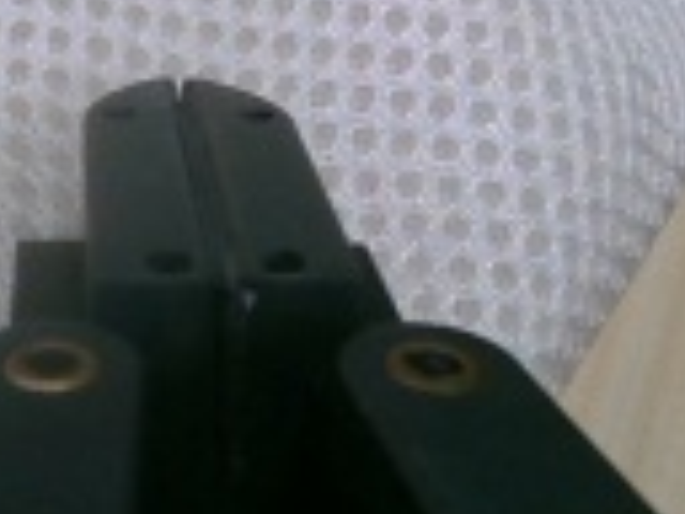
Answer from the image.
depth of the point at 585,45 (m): 0.16
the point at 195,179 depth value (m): 0.09
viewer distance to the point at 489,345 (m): 0.08
